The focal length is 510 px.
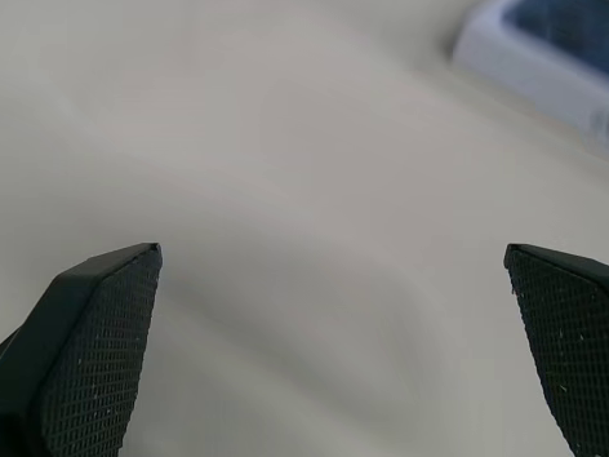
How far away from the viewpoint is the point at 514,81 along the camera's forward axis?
0.236 m

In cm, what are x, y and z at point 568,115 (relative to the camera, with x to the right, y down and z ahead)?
(11.9, -5.1, 23.0)

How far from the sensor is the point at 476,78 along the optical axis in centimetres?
24.9

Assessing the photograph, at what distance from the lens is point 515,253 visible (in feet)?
0.336

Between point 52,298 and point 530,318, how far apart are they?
3.24 inches

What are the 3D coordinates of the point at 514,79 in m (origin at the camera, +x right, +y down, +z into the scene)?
(0.097, -0.069, 0.236)

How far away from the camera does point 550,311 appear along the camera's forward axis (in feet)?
0.293

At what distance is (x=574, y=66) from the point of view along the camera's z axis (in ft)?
0.729

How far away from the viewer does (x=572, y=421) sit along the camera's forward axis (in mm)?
82

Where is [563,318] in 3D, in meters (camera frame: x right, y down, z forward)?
(0.043, 0.015, 0.085)

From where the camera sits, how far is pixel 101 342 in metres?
0.071

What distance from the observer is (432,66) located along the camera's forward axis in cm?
25.0

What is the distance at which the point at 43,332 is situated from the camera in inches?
2.48
